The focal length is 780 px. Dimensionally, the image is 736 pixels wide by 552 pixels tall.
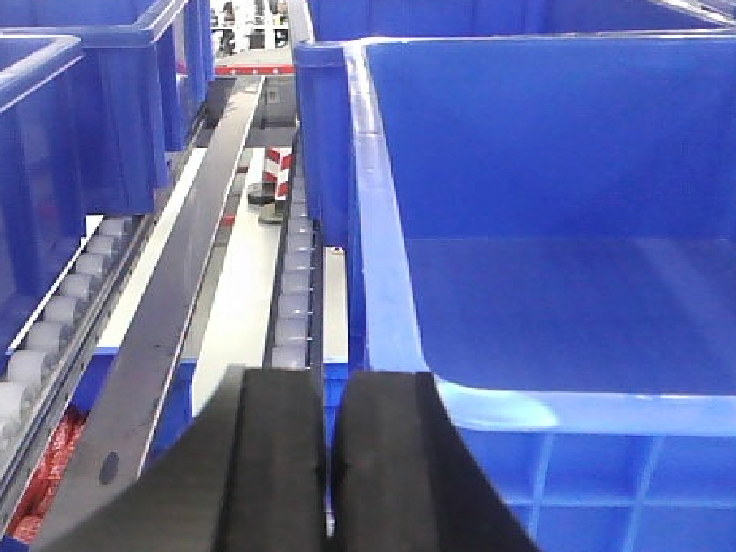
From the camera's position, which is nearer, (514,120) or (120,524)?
(120,524)

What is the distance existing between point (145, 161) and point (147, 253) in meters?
0.108

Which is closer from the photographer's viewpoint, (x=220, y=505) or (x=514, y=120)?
(x=220, y=505)

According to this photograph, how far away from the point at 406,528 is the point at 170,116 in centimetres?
75.0

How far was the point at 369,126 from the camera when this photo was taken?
0.416 m

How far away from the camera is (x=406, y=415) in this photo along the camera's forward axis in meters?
0.106

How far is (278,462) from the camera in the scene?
97 mm

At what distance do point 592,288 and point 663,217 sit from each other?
111 mm

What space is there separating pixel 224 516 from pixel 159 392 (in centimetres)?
42.9

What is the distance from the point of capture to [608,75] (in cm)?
59.2

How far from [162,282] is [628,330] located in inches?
13.63

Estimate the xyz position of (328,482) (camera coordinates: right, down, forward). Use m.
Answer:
(-0.005, 0.026, 0.100)

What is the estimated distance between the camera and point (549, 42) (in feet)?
1.899

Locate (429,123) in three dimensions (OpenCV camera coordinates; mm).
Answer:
(47, -117, 601)

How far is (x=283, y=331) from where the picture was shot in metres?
0.532

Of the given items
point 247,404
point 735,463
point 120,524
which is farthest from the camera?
point 735,463

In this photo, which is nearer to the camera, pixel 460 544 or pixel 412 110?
pixel 460 544

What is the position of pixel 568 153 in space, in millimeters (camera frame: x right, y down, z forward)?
(154, -95, 619)

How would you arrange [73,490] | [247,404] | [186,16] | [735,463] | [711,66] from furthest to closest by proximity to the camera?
[186,16], [711,66], [73,490], [735,463], [247,404]

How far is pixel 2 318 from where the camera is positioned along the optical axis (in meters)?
0.475

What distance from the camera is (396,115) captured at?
1.955 ft

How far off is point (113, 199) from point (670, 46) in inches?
18.04

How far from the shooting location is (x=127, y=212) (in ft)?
2.221
